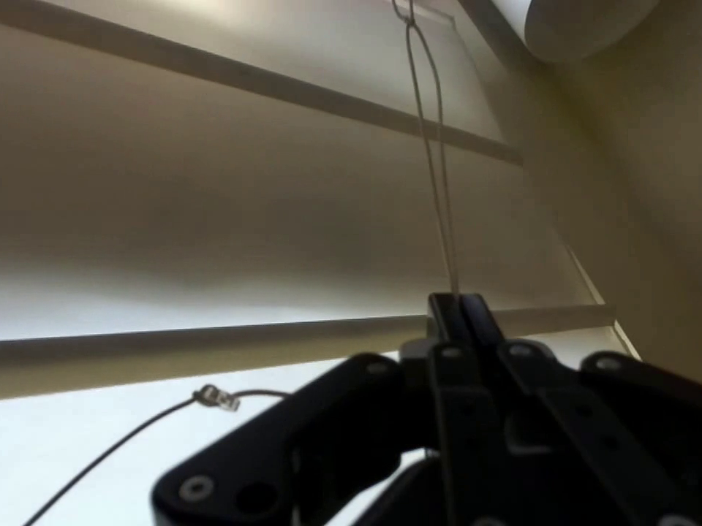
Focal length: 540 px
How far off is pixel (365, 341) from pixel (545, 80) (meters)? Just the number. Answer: 0.830
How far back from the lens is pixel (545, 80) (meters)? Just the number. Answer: 0.982
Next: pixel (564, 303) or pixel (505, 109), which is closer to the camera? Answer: pixel (564, 303)
